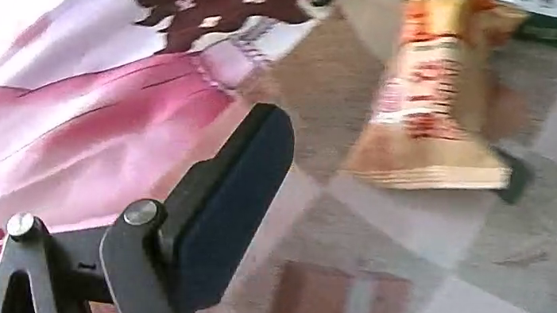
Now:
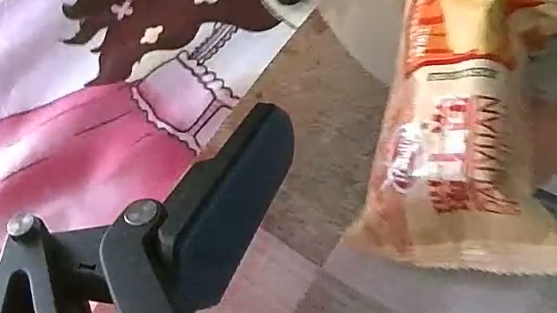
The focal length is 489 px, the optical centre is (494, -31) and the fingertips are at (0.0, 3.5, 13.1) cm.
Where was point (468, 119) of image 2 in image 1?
[437, 74]
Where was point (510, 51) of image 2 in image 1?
[473, 38]
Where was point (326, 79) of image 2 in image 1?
[342, 55]
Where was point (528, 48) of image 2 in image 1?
[489, 42]
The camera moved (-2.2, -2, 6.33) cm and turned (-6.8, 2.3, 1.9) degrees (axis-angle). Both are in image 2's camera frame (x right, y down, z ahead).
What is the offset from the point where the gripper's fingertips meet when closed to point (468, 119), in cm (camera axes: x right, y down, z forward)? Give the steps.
Match in image 1: (437, 74)
Lens distortion: small
With the camera's turn undone = (437, 74) rotated by (6.8, -2.3, -1.9) degrees = (421, 17)
Shift in y = 17 - 119 = -102 px
Pixels from centre = 17 - (-31) = 48 px
Depth = (focal length * move down - pixels from centre * move ahead) / shift = (489 * (-2) - 48 * 6.33) / (-102) = (-978 - 303.84) / (-102) = -1281.84 / (-102) = 12.6 cm
Right of the camera = (x - centre x) * depth / focal length = (468 - 494) * 12.6 / 489 = -0.7 cm
Down from the camera = (y - centre y) * depth / focal length = (119 - (-31)) * 12.6 / 489 = 3.9 cm
From the fingertips = (right, down, depth) - fingertips = (-0.7, 3.9, 12.6) - (0.0, 3.5, 13.1) = (-0.7, 0.4, -0.5) cm
Between the fingers? yes
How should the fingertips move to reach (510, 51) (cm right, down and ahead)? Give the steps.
Match in image 1: (473, 38)
Lens distortion: small
With the camera's turn undone = (473, 38) rotated by (6.8, -2.3, -1.9) degrees = (455, -19)
Shift in y = -19 - 51 = -70 px
Pixels from centre = -19 - (-31) = 12 px
Depth = (focal length * move down - pixels from centre * move ahead) / shift = (489 * (-2) - 12 * 6.33) / (-70) = (-978 - 75.96) / (-70) = -1053.96 / (-70) = 15.1 cm
Right of the camera = (x - centre x) * depth / focal length = (510 - 494) * 15.1 / 489 = 0.5 cm
Down from the camera = (y - centre y) * depth / focal length = (51 - (-31)) * 15.1 / 489 = 2.5 cm
From the fingertips = (right, down, depth) - fingertips = (0.5, 2.5, 15.1) - (0.0, 3.5, 13.1) = (0.5, -1.0, 2.0) cm
Between the fingers? no
